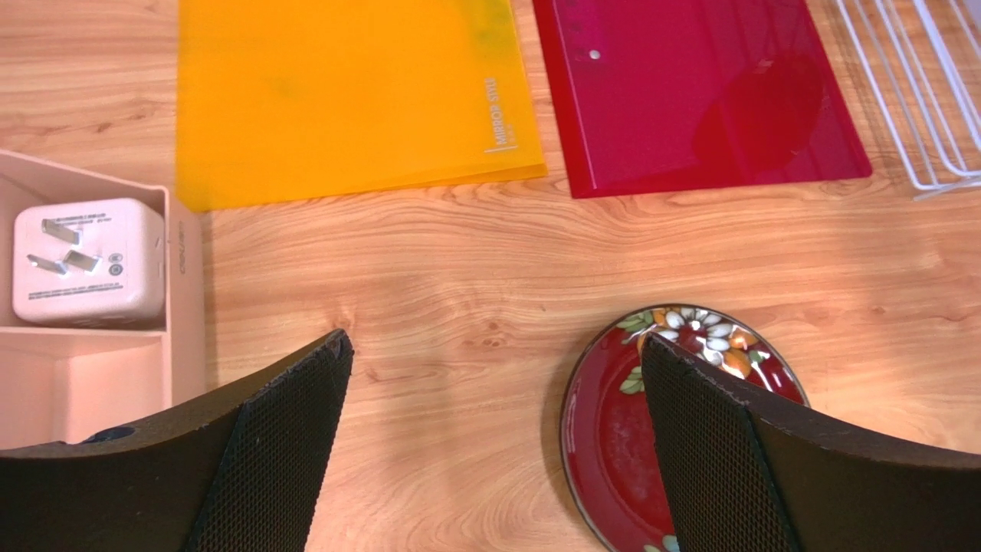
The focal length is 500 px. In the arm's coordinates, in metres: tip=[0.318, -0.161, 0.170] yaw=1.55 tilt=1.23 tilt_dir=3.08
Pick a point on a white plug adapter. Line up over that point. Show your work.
White plug adapter: pixel (81, 260)
Spot straight below the gripper: (465, 403)
Gap right in the picture ≈ -0.185 m
Gap up in the picture ≈ 0.052 m
Picture right, in the arm's axes = (cos(yaw), sin(yaw)) = (cos(1.55), sin(1.55)) = (0.021, 1.000)
Picture up, in the arm's axes = (-sin(yaw), cos(yaw)) = (-1.000, 0.021)
Move = gap right × picture right + gap up × picture up = -0.185 × (0.021, 1.000) + 0.052 × (-1.000, 0.021) = (-0.056, -0.184) m
Target = tip + move = (0.318, -0.161) + (-0.056, -0.184) = (0.262, -0.345) m
Length of the move = √((-0.056)² + (-0.184)²) = 0.192 m
Already lined up (within 0.02 m)? 0.192 ≥ 0.02, so no
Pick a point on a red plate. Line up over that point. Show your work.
Red plate: pixel (610, 425)
Spot straight below the gripper: (465, 403)
Gap right in the picture ≈ 0.086 m
Gap up in the picture ≈ -0.011 m
Picture right, in the arm's axes = (cos(yaw), sin(yaw)) = (cos(1.55), sin(1.55)) = (0.021, 1.000)
Picture up, in the arm's axes = (-sin(yaw), cos(yaw)) = (-1.000, 0.021)
Move = gap right × picture right + gap up × picture up = 0.086 × (0.021, 1.000) + (-0.011) × (-1.000, 0.021) = (0.013, 0.086) m
Target = tip + move = (0.318, -0.161) + (0.013, 0.086) = (0.331, -0.075) m
Length of the move = √(0.013² + 0.086²) = 0.087 m
Already lined up (within 0.02 m)? 0.087 ≥ 0.02, so no
